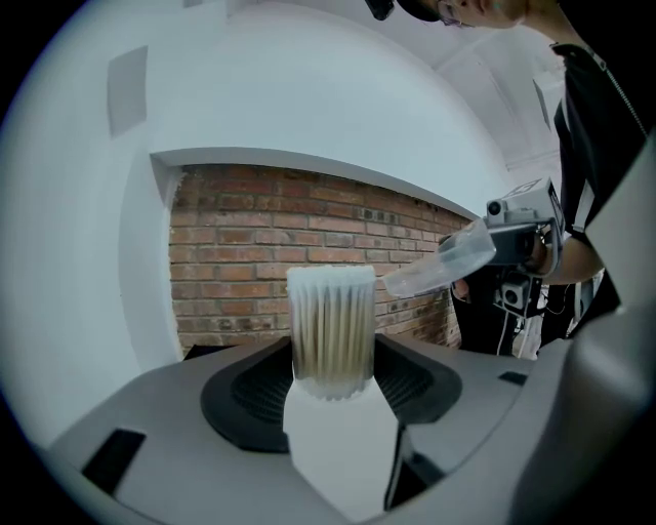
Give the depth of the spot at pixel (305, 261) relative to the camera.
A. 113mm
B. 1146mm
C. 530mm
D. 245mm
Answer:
C.
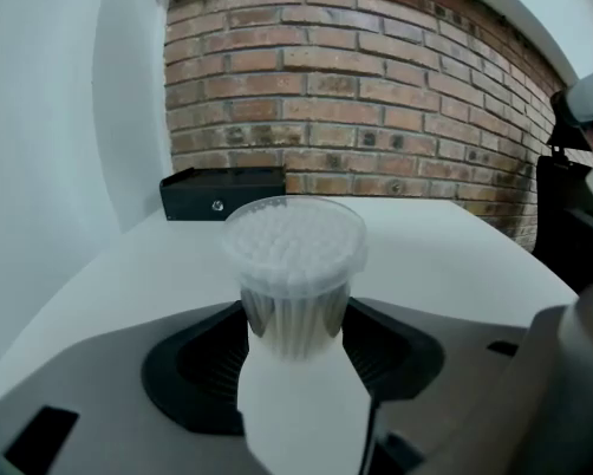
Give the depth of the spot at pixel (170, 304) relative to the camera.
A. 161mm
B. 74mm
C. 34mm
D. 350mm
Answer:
A.
